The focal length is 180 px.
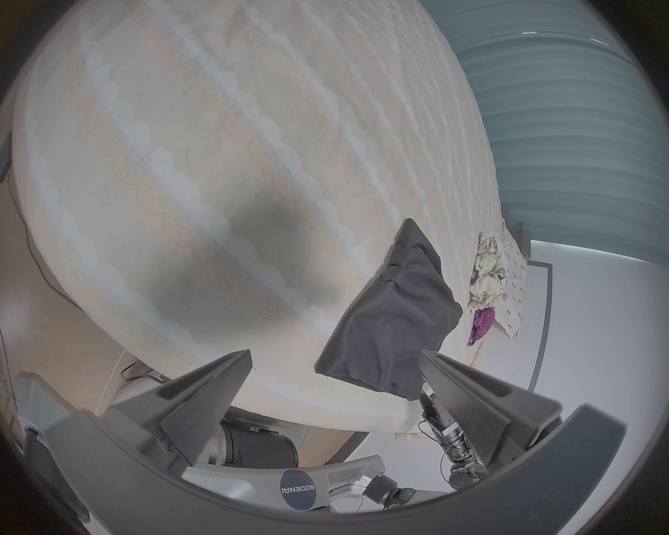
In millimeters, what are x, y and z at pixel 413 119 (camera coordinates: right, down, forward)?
(125, -231, 218)

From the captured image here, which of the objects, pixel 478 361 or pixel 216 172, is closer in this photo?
pixel 216 172

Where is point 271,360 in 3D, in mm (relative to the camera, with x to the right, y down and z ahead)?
(-54, 80, 142)

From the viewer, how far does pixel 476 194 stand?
1.535ft

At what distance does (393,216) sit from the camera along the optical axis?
0.210 m

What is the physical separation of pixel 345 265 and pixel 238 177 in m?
0.119

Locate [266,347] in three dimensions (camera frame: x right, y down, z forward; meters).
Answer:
(-0.056, 0.066, 0.138)

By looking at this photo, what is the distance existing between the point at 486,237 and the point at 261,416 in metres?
0.748

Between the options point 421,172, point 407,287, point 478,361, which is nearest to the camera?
point 407,287

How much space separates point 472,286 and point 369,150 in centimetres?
55.8

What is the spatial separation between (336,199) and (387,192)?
7.7cm

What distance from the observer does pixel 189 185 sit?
9.0 centimetres

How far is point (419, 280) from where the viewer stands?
0.697 feet

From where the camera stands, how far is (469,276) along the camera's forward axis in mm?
487

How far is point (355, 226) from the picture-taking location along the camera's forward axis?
0.177 m

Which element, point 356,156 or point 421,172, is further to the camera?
point 421,172

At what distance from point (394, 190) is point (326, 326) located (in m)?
0.177

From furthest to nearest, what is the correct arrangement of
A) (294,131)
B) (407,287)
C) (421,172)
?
(421,172), (407,287), (294,131)

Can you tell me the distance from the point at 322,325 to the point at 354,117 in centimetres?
21.7

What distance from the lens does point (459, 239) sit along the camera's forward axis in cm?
38.1

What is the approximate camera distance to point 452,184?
1.061 feet

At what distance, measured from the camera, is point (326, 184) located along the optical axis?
0.495ft

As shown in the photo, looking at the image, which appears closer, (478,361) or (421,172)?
(421,172)
